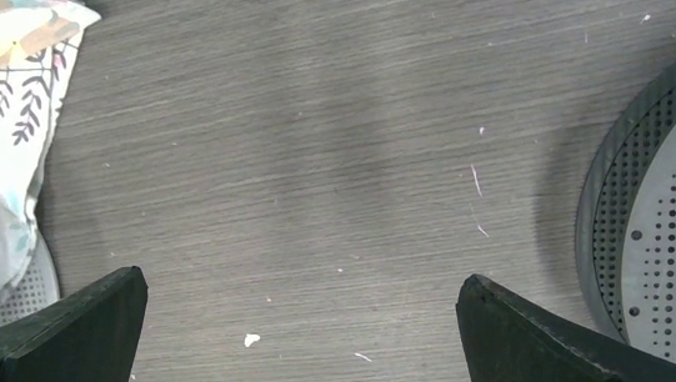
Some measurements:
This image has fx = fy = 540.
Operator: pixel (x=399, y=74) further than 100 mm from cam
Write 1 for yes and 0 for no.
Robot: 1
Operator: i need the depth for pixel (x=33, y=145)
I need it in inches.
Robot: Its depth is about 12.1 in.
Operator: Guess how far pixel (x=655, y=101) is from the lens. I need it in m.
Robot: The depth is 0.260 m.
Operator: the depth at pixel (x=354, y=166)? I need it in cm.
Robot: It's roughly 28.8 cm from the lens.
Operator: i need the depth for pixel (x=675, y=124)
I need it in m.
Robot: Depth: 0.202 m.
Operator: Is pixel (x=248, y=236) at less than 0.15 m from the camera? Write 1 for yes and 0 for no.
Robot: 0
